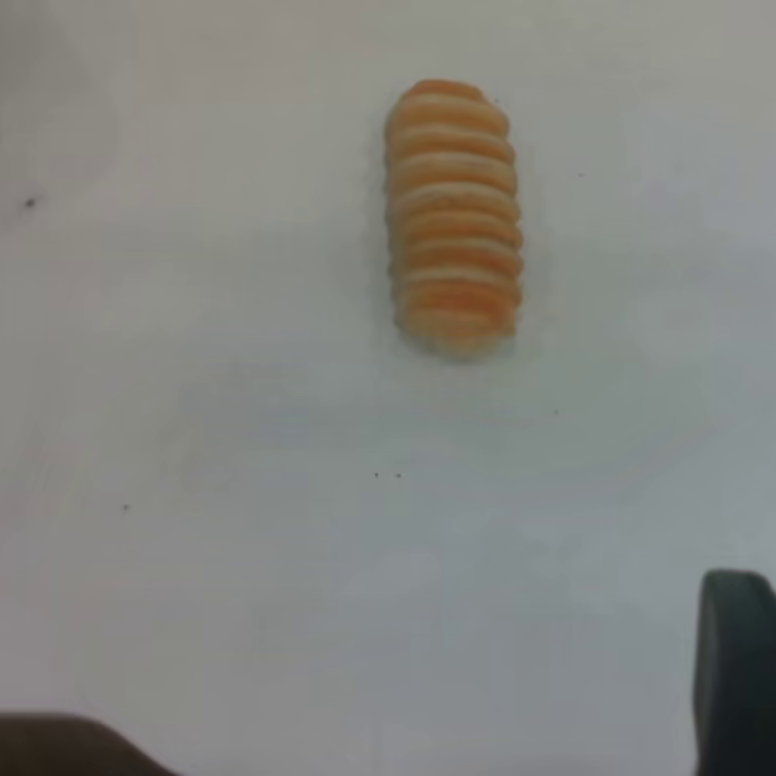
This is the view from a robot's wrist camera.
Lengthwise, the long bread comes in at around 14.4 cm.
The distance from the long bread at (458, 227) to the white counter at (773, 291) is 16.6 cm.
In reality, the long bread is 6.4 cm wide.
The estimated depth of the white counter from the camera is 50.0 cm.
